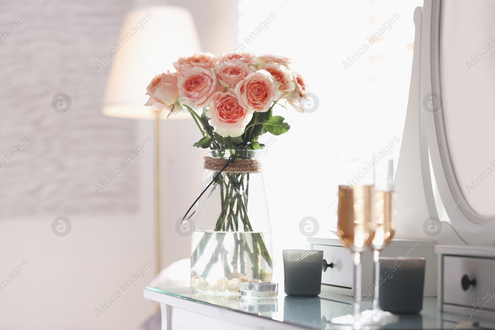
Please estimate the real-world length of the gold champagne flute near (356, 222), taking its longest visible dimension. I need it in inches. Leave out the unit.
9.3

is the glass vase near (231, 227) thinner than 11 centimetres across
No.

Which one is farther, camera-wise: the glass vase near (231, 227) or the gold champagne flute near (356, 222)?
glass vase

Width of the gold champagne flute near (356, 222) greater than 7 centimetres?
No.

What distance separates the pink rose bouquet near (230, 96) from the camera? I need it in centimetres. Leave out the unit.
121.5

